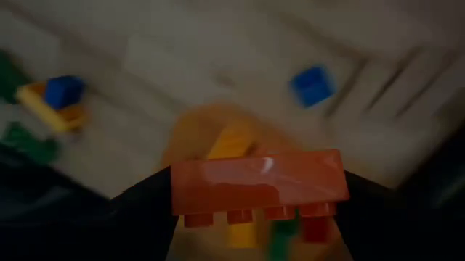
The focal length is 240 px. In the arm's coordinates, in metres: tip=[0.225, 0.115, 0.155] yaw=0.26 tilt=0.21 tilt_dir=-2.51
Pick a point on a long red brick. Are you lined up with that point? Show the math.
Long red brick: at (258, 184)
Where the gripper would land: (257, 171)
Error right in the picture ≈ 0.002 m
Error up in the picture ≈ 0.010 m (measured parallel to the ground, though from here the point appears below the landing spot)
Picture right, in the arm's axes = (cos(yaw), sin(yaw)) = (cos(0.26), sin(0.26)) = (0.966, 0.257)
Picture up, in the arm's axes = (-sin(yaw), cos(yaw)) = (-0.257, 0.966)
Move = error right · picture right + error up · picture up = 0.002 · (0.966, 0.257) + 0.010 · (-0.257, 0.966) = (-0.001, 0.010) m
Target = tip + move = (0.225, 0.115) + (-0.001, 0.010) = (0.224, 0.125) m
Distance to move = √((-0.001)² + 0.010²) = 0.010 m
Lined up (within 0.02 m)? 0.010 < 0.02, so yes
